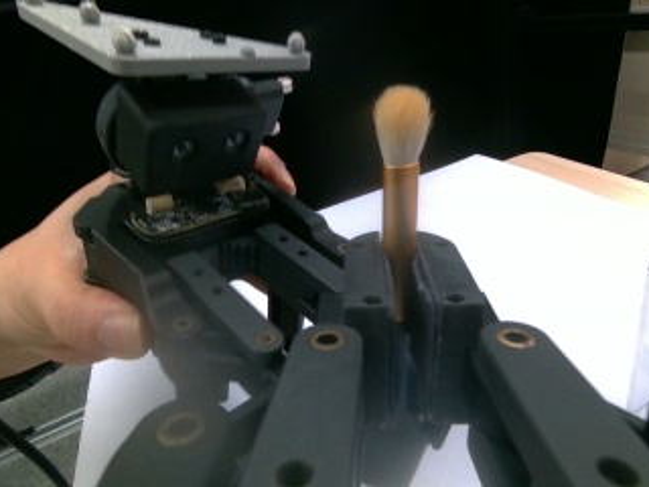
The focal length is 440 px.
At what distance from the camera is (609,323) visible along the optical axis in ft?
0.940

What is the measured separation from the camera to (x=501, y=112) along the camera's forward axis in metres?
1.410

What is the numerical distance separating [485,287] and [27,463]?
134.1cm

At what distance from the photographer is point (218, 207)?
164 millimetres

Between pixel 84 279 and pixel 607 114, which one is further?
pixel 607 114

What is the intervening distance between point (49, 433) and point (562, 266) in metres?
1.413

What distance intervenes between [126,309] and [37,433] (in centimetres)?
144.1

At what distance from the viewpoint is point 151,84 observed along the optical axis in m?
0.144

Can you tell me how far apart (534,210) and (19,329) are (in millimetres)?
430

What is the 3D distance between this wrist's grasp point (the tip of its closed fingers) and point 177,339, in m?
0.058

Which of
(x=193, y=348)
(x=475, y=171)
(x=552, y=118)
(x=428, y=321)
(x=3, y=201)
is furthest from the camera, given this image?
(x=552, y=118)

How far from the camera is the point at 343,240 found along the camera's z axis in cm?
16.5

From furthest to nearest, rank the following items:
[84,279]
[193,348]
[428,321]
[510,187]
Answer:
[510,187]
[84,279]
[193,348]
[428,321]

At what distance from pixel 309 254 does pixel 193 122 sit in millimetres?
58

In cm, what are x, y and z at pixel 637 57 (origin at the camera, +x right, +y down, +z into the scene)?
(100.0, -59.4, 132.2)

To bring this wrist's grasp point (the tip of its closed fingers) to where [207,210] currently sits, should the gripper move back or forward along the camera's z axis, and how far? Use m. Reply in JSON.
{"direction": "forward", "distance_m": 0.050}

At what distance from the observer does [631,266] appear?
13.02 inches

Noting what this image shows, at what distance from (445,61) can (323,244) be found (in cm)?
126.6

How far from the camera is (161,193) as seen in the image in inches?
6.19

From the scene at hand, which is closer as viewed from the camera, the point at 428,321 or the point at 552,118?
the point at 428,321

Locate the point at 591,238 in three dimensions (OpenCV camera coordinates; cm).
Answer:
(23.8, -0.5, 37.5)

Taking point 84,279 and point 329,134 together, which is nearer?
point 84,279

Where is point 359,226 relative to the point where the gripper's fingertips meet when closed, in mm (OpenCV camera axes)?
(23, -26, 381)

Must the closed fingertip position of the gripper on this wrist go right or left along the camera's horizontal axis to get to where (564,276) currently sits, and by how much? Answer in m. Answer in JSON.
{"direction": "right", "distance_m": 0.175}

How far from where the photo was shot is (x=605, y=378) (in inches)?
9.86

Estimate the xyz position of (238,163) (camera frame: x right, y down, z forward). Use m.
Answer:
(-0.032, -0.031, 0.171)

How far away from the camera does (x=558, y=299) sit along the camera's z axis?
1.047 feet
